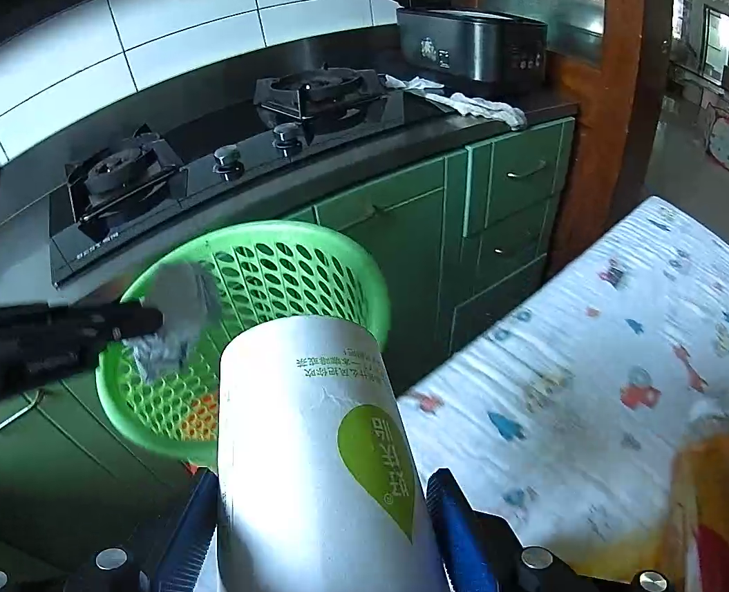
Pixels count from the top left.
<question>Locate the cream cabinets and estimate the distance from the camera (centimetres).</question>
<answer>Cream cabinets not found.</answer>
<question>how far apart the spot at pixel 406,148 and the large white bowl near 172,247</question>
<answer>Not in frame.</answer>
<question>Where in the image can you see the table?</question>
<answer>598,342</answer>
<question>Find the gas stove. Give the pixel, then the depth in centimetres.</question>
<answer>225,169, 62 cm</answer>
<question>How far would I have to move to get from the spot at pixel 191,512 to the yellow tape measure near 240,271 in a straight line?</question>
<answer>Not visible.</answer>
<question>Is the white paper cup near 315,480 less than 13 cm out from the lens? Answer yes or no.</question>
<answer>Yes.</answer>
